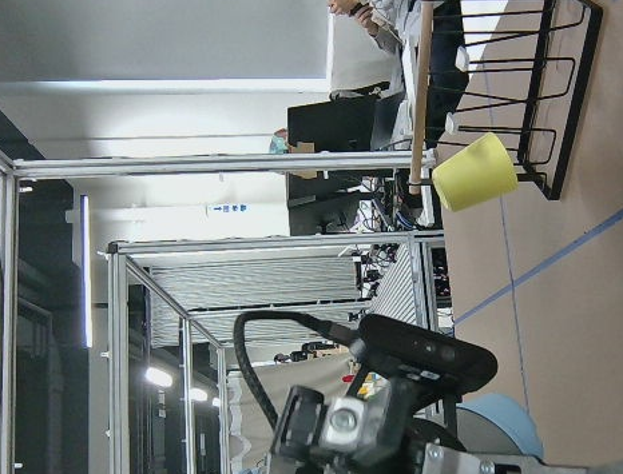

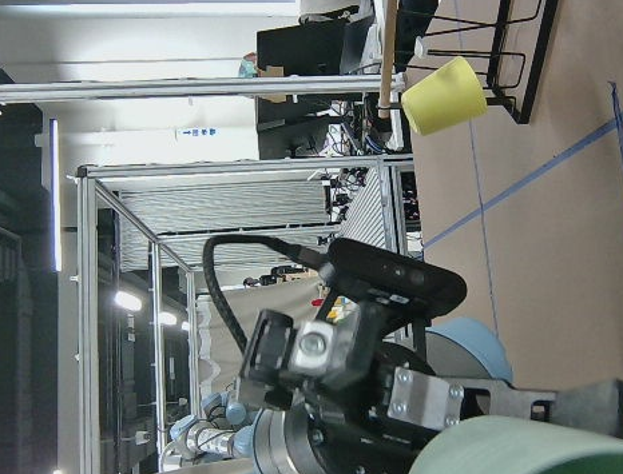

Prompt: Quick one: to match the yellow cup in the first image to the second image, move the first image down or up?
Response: up

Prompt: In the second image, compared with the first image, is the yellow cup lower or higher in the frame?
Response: higher

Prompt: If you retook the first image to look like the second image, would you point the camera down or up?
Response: down

